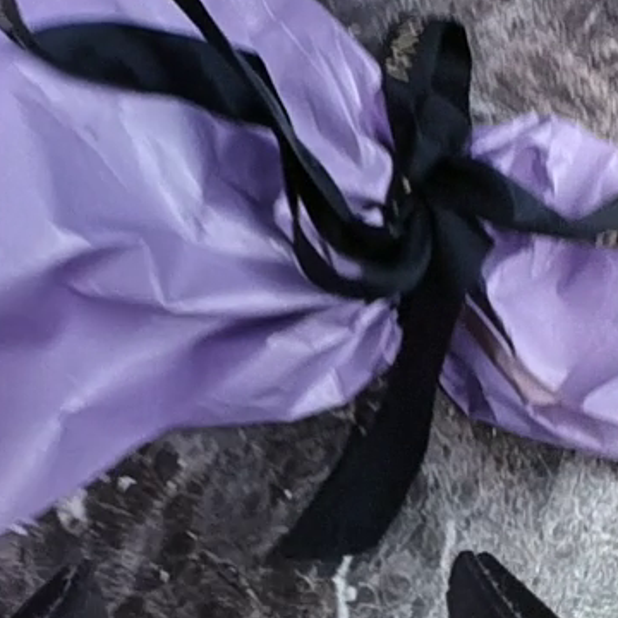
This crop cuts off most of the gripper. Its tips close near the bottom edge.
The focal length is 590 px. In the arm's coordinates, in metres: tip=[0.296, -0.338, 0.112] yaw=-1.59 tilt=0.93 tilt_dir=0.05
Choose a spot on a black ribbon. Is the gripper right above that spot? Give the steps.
Black ribbon: pixel (419, 260)
Going straight down, the gripper lands at: (302, 584)
Offset right in the image ≈ 0.037 m
Offset up in the image ≈ 0.084 m
Image right, in the arm's axes = (cos(yaw), sin(yaw)) = (cos(-1.59), sin(-1.59)) = (-0.019, -1.000)
Image up, in the arm's axes = (-sin(yaw), cos(yaw)) = (1.000, -0.019)
Move = offset right × image right + offset up × image up = 0.037 × (-0.019, -1.000) + 0.084 × (1.000, -0.019) = (0.083, -0.039) m
Goal = tip + move = (0.296, -0.338) + (0.083, -0.039) = (0.379, -0.377) m
Distance to move = √(0.083² + (-0.039)²) = 0.092 m
Lined up (within 0.02 m)? 0.092 ≥ 0.02, so no
